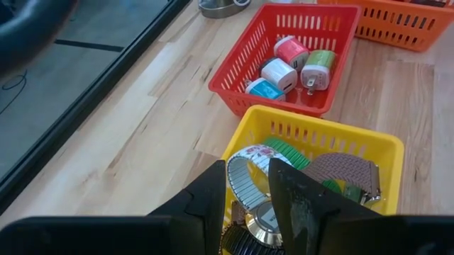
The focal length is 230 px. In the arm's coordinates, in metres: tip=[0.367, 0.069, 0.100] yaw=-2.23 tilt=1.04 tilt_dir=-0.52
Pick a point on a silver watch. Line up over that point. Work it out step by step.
Silver watch: at (264, 221)
Where the gripper would land: (266, 215)
Gap right in the picture ≈ -0.002 m
Gap up in the picture ≈ -0.004 m
Picture right, in the arm's axes = (cos(yaw), sin(yaw)) = (cos(-2.23), sin(-2.23)) = (-0.612, -0.790)
Picture up, in the arm's axes = (-sin(yaw), cos(yaw)) = (0.790, -0.612)
Move = gap right * picture right + gap up * picture up = -0.002 * (-0.612, -0.790) + (-0.004) * (0.790, -0.612) = (-0.002, 0.004) m
Target = tip + move = (0.367, 0.069) + (-0.002, 0.004) = (0.365, 0.073) m
Distance to move = sqrt((-0.002)^2 + 0.004^2) = 0.004 m
Lined up before the move (within 0.02 m)? 0.004 < 0.02, so yes
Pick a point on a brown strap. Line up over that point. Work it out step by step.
Brown strap: at (347, 173)
Where the gripper would land: (266, 215)
Gap right in the picture ≈ 0.054 m
Gap up in the picture ≈ 0.013 m
Picture right, in the arm's axes = (cos(yaw), sin(yaw)) = (cos(-2.23), sin(-2.23)) = (-0.612, -0.790)
Picture up, in the arm's axes = (-sin(yaw), cos(yaw)) = (0.790, -0.612)
Move = gap right * picture right + gap up * picture up = 0.054 * (-0.612, -0.790) + 0.013 * (0.790, -0.612) = (-0.023, -0.051) m
Target = tip + move = (0.367, 0.069) + (-0.023, -0.051) = (0.344, 0.018) m
Distance to move = sqrt((-0.023)^2 + (-0.051)^2) = 0.056 m
Lined up before the move (within 0.02 m)? 0.056 >= 0.02, so no
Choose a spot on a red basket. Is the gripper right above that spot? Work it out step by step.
Red basket: at (241, 60)
Where the gripper would land: (266, 215)
Gap right in the picture ≈ -0.010 m
Gap up in the picture ≈ 0.173 m
Picture right, in the arm's axes = (cos(yaw), sin(yaw)) = (cos(-2.23), sin(-2.23)) = (-0.612, -0.790)
Picture up, in the arm's axes = (-sin(yaw), cos(yaw)) = (0.790, -0.612)
Move = gap right * picture right + gap up * picture up = -0.010 * (-0.612, -0.790) + 0.173 * (0.790, -0.612) = (0.143, -0.098) m
Target = tip + move = (0.367, 0.069) + (0.143, -0.098) = (0.510, -0.029) m
Distance to move = sqrt(0.143^2 + (-0.098)^2) = 0.173 m
Lined up (within 0.02 m)? 0.173 >= 0.02, so no
